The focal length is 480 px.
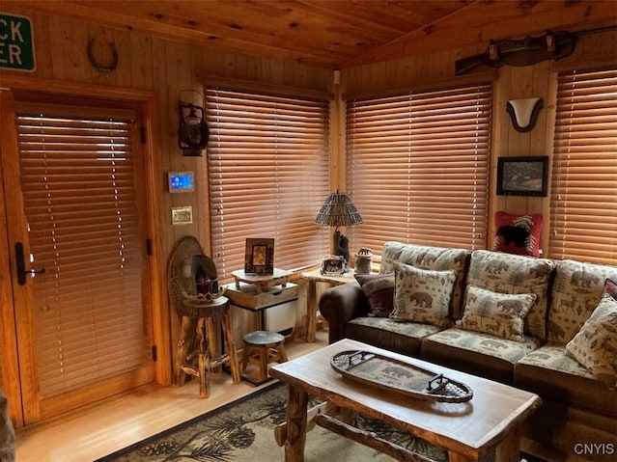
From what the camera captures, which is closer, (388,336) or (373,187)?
(388,336)

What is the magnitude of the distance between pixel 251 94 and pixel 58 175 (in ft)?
5.26

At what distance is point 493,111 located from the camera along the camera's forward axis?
362cm

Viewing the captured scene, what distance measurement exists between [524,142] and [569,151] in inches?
12.0

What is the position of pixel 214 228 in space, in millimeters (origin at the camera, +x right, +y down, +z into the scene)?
(-727, -22, 3730)

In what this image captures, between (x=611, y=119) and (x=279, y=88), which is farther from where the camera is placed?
(x=279, y=88)

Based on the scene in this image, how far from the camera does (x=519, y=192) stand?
11.5 feet

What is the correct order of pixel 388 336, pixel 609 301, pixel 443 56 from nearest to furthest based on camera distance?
pixel 609 301 < pixel 388 336 < pixel 443 56

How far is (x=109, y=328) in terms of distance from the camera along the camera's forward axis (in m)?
3.29

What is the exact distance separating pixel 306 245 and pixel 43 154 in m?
2.32

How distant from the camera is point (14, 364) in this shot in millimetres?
2864

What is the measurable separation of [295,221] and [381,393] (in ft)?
7.77

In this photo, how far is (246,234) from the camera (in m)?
3.96

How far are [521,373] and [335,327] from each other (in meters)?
1.32

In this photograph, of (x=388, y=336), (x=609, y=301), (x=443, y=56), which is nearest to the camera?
(x=609, y=301)

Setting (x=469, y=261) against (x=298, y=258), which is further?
(x=298, y=258)

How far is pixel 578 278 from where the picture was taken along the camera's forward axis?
9.66ft

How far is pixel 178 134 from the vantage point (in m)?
3.42

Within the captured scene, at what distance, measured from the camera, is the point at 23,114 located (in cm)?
281

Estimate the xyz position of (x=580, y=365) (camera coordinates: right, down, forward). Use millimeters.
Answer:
(1452, 716, 2564)

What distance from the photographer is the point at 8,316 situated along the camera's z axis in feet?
9.27

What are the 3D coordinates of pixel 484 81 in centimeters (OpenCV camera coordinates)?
(133, -113, 362)

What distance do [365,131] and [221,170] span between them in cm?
146
